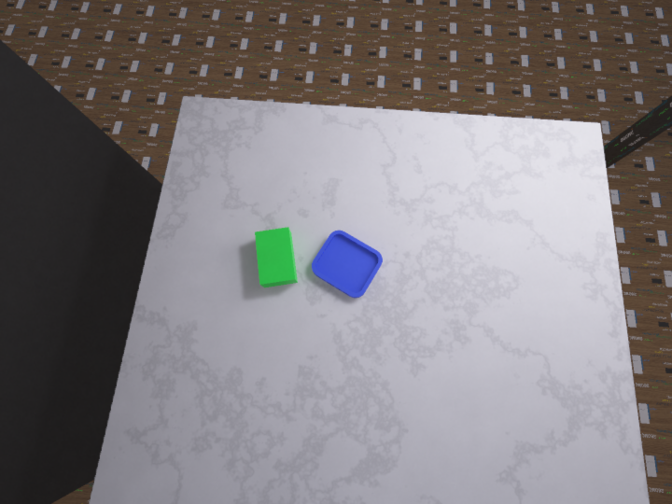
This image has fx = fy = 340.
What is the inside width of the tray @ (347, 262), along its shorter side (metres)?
0.076 metres

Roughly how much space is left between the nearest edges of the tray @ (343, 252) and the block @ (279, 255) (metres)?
0.028 metres

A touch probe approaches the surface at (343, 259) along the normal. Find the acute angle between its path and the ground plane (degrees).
90 deg

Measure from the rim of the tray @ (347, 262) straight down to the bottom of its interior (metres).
0.008 metres

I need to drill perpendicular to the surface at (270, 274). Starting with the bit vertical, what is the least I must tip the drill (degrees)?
0 deg

